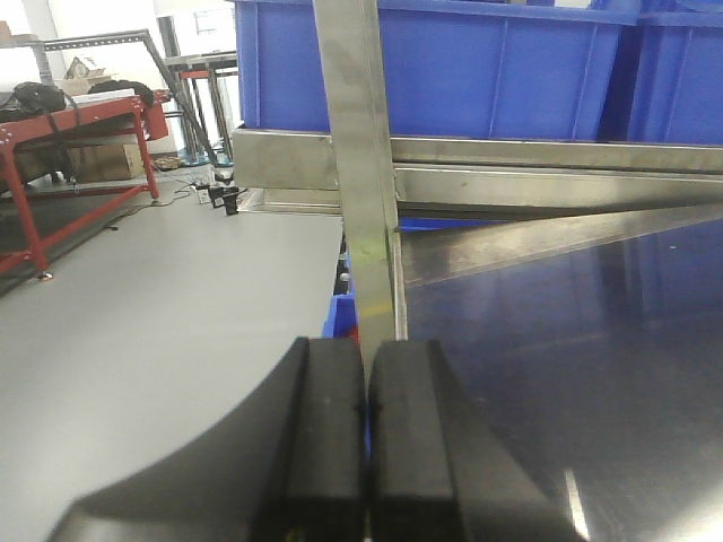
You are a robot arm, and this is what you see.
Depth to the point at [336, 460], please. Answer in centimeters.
About 8.0 centimeters.

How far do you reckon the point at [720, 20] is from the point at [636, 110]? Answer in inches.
About 4.8 inches.

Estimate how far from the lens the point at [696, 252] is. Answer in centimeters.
About 51.1 centimeters.

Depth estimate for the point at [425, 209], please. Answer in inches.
About 25.9 inches.

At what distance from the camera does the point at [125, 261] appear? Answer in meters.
About 2.891 meters.

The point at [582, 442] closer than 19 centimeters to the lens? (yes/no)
No.

